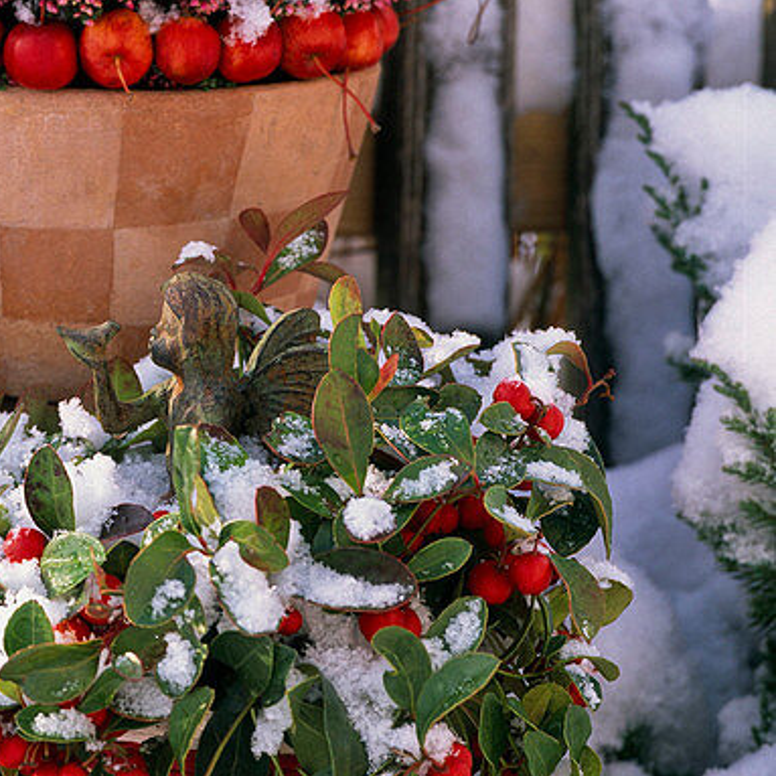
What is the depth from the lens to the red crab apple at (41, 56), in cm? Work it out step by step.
Opposite edges: (2, 56), (78, 56)
Physical size parallel to the image plane ≈ 3.5 cm
Apparent size = 78 − 2 = 76 px
Focal length ≈ 5940 px
Distance from the camera = focal length × physical size ÷ apparent size = 5940 × 3.5 ÷ 76 = 273.6 cm
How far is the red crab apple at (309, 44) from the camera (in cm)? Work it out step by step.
Opposite edges: (312, 12), (312, 79)
Physical size parallel to the image plane ≈ 3.1 cm
Apparent size = 79 − 12 = 67 px
Distance from the camera = focal length × physical size ÷ apparent size = 5940 × 3.1 ÷ 67 = 274.8 cm
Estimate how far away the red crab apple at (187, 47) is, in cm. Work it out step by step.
Opposite edges: (187, 16), (187, 86)
Physical size parallel to the image plane ≈ 3.2 cm
Apparent size = 86 − 16 = 70 px
Distance from the camera = focal length × physical size ÷ apparent size = 5940 × 3.2 ÷ 70 = 271.5 cm
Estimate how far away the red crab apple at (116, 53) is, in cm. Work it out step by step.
Opposite edges: (117, 9), (117, 89)
Physical size parallel to the image plane ≈ 3.7 cm
Apparent size = 89 − 9 = 80 px
Distance from the camera = focal length × physical size ÷ apparent size = 5940 × 3.7 ÷ 80 = 274.7 cm
